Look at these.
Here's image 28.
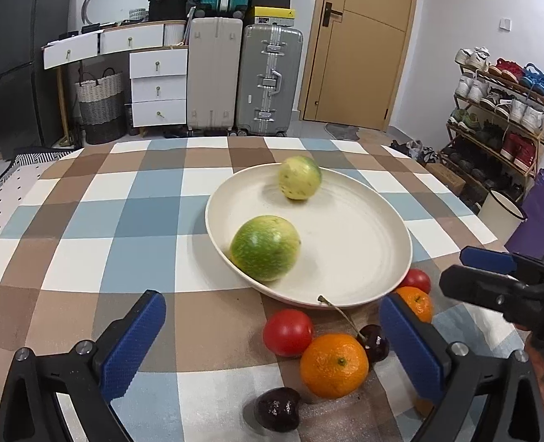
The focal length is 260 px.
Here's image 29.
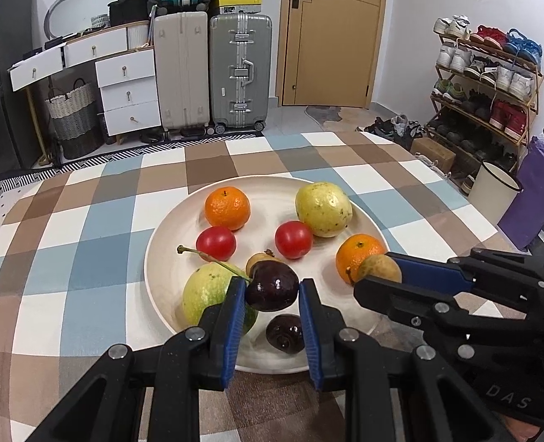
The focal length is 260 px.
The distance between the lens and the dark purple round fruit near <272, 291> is 0.13 m.
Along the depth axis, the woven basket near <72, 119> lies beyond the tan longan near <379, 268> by 1.18 m.
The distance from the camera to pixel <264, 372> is 0.15 m.
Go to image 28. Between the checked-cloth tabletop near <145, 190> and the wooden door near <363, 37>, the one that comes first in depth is the checked-cloth tabletop.
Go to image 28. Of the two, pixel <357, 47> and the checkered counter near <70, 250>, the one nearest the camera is the checkered counter near <70, 250>.
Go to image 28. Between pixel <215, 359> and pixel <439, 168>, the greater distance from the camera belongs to pixel <439, 168>.
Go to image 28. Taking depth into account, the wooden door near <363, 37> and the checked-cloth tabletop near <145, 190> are 2.70 m apart.
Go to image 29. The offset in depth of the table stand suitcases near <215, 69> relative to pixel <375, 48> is -0.69 m.
